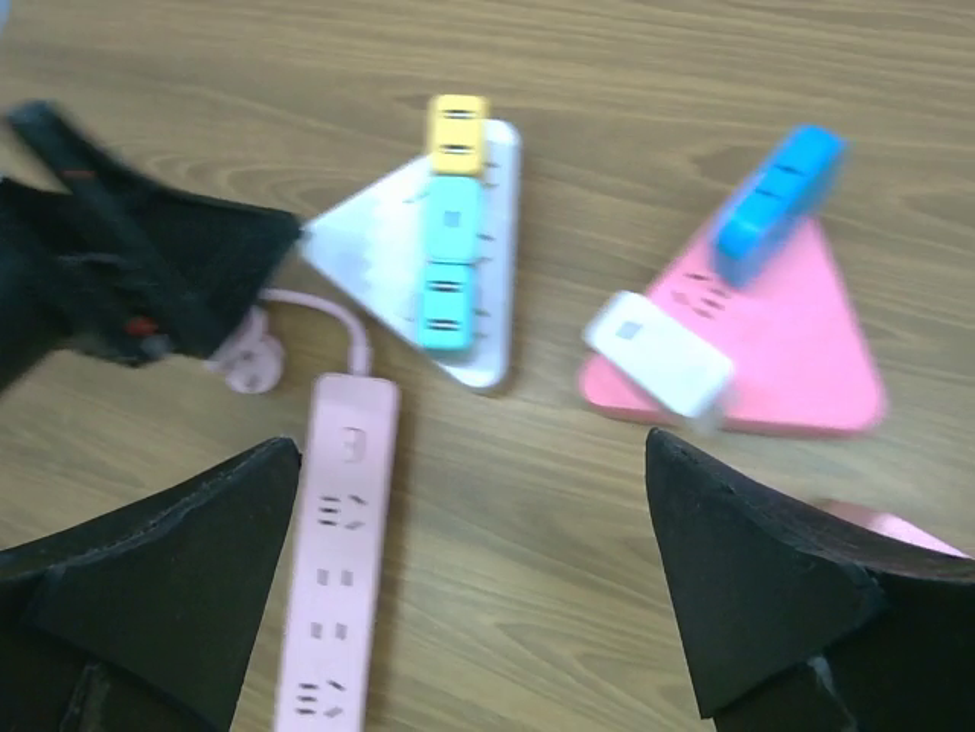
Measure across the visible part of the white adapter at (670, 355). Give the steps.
True size ≈ 3.0 cm
Endpoints: (642, 389), (691, 331)
Apparent size = sqrt((691 - 642)^2 + (389 - 331)^2) = 76 px
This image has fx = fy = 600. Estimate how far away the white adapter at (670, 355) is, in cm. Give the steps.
Depth = focal length * true size / apparent size = 600 * 3.0 / 76 = 23.7 cm
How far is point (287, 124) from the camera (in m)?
0.398
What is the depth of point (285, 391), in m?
0.373
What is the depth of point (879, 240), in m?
0.311
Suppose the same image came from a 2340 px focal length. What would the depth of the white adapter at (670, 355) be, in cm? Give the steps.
Depth = focal length * true size / apparent size = 2340 * 3.0 / 76 = 92.4 cm
